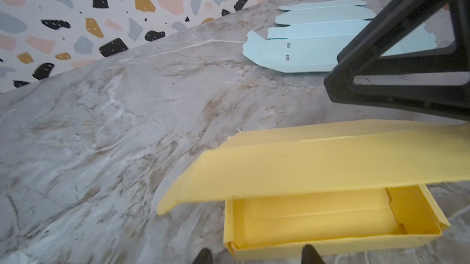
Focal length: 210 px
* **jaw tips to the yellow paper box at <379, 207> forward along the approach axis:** 8.5 cm
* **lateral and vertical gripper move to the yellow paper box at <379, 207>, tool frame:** right 11.5 cm; down 5.0 cm
